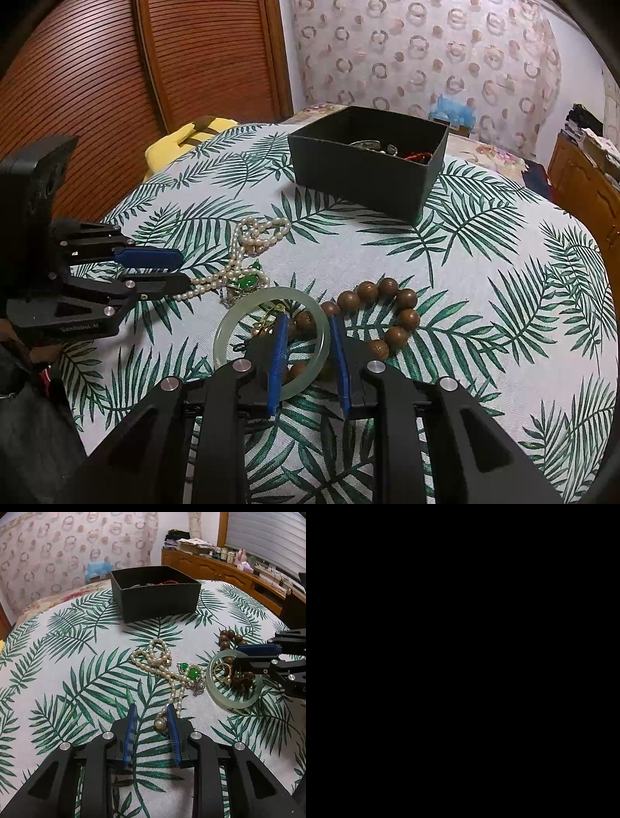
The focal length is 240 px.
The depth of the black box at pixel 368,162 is 6.6in.
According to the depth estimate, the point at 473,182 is 8.7in from the camera.
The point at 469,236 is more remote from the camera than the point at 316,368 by 2.3in.
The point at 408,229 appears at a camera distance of 7.2in.
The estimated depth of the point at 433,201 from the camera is 8.0in.
